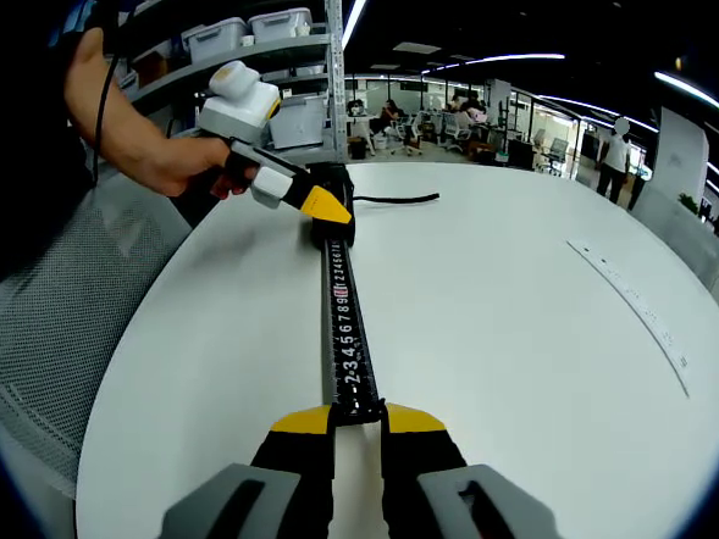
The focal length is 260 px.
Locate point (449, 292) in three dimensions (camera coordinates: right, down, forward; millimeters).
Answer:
(80, 19, 218)

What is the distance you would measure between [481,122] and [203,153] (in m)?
5.56

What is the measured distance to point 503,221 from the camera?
1.115 ft

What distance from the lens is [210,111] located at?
187mm

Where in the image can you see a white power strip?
[631,305]

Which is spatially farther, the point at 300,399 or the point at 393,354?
the point at 393,354

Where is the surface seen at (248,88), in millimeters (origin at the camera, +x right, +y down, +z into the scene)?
(-106, -177, 187)

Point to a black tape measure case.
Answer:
(336, 233)

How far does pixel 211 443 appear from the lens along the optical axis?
0.11 meters

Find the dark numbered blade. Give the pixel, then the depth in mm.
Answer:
[346,331], 157 mm

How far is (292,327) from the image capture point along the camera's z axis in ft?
0.63

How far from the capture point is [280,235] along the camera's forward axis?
320mm

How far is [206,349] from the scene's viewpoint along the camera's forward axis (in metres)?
0.17

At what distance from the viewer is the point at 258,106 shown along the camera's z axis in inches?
8.03

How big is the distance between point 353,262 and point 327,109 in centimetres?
113.0

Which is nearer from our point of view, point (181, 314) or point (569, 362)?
point (569, 362)

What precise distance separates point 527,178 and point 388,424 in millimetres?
768

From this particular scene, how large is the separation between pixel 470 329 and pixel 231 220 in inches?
14.89

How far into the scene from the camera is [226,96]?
0.601 ft
